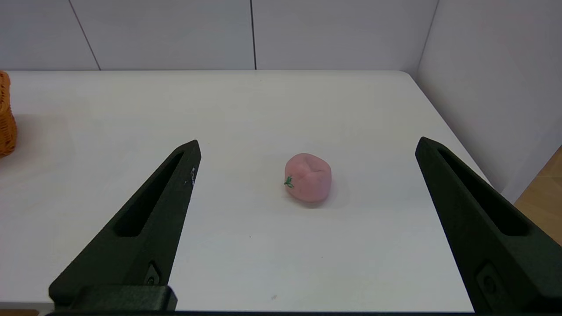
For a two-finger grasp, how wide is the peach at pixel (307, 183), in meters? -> 0.053
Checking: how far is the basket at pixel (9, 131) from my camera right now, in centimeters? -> 40.5
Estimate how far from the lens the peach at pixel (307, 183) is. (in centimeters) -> 30.8
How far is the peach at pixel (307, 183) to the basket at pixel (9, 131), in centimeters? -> 43.6
